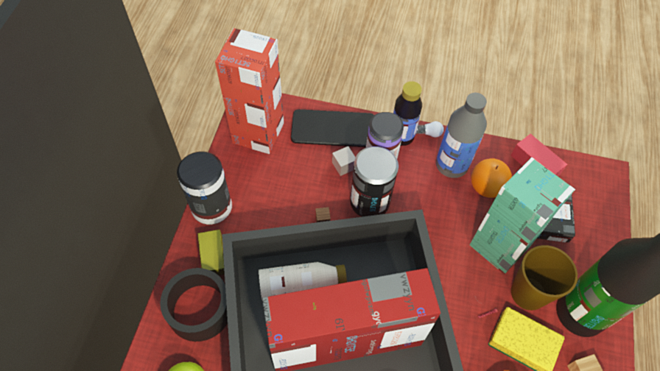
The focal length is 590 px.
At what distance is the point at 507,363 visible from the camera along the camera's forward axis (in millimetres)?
848

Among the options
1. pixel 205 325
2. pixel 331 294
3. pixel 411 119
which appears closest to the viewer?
pixel 331 294

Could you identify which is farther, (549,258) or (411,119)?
(411,119)

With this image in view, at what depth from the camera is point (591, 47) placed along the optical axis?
2174 mm

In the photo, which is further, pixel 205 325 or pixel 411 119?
pixel 411 119

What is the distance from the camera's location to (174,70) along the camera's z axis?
2.076m

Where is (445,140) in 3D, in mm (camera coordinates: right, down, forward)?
(185, -73, 942)

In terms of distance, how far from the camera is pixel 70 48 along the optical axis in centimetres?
86.5

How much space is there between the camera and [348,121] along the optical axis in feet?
3.425

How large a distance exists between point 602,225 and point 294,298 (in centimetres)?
55.1

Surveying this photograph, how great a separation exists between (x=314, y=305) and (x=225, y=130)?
0.435 metres

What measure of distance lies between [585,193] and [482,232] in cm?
23.7

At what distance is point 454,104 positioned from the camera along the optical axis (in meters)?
2.029

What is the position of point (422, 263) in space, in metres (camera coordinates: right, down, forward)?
(0.137, 0.115, 0.868)

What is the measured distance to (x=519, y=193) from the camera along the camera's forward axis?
77.1 centimetres

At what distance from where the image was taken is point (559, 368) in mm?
845

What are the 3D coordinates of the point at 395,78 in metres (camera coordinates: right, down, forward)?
(0.231, -0.380, 2.080)

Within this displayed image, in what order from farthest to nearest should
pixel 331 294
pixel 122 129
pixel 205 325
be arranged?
pixel 122 129 > pixel 205 325 > pixel 331 294

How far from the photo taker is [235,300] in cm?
80.7

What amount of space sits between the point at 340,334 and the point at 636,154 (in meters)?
1.606

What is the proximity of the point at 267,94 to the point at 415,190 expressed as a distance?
29.4 cm

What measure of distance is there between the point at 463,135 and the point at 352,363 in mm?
377

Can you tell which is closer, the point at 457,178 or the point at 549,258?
the point at 549,258
